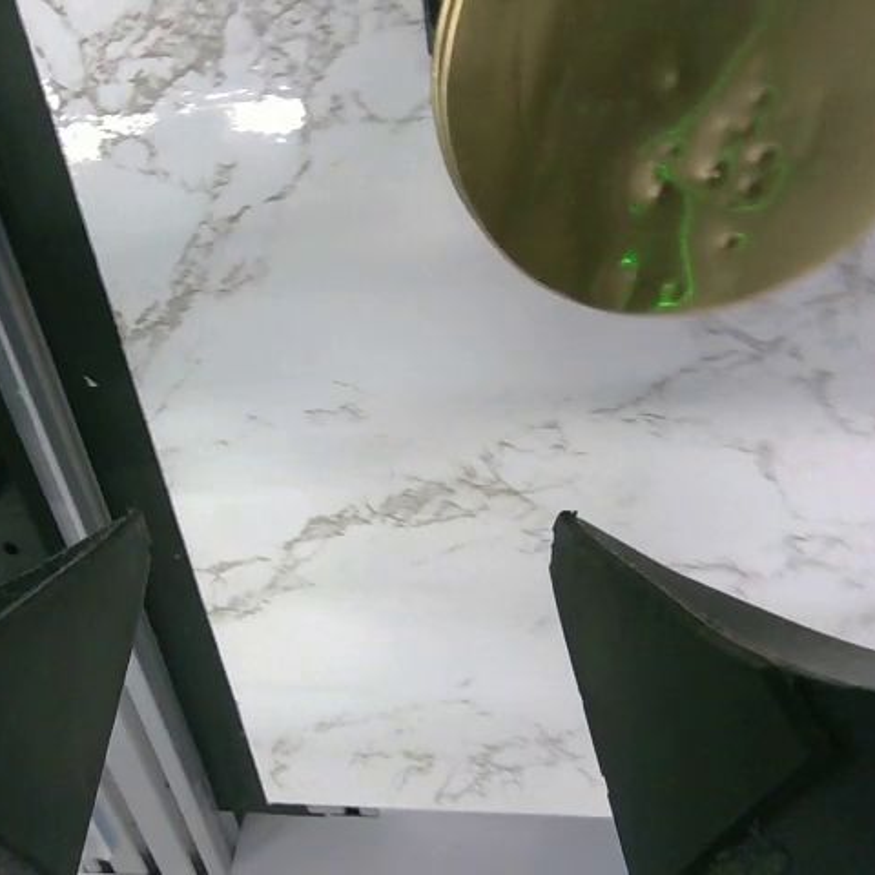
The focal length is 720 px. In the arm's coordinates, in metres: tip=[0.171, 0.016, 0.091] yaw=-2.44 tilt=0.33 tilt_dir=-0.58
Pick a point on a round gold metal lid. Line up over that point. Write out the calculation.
Round gold metal lid: pixel (664, 155)
Going straight down, the gripper lands at: (376, 358)
Gap right in the picture ≈ 0.053 m
Gap up in the picture ≈ 0.073 m
Picture right, in the arm's axes = (cos(yaw), sin(yaw)) = (cos(-2.44), sin(-2.44)) = (-0.764, -0.645)
Picture up, in the arm's axes = (-sin(yaw), cos(yaw)) = (0.645, -0.764)
Move = gap right × picture right + gap up × picture up = 0.053 × (-0.764, -0.645) + 0.073 × (0.645, -0.764) = (0.007, -0.090) m
New position = tip + move = (0.171, 0.016) + (0.007, -0.090) = (0.178, -0.074) m
Length of the move = √(0.007² + (-0.090)²) = 0.090 m
Already lined up (within 0.02 m)? 0.090 ≥ 0.02, so no
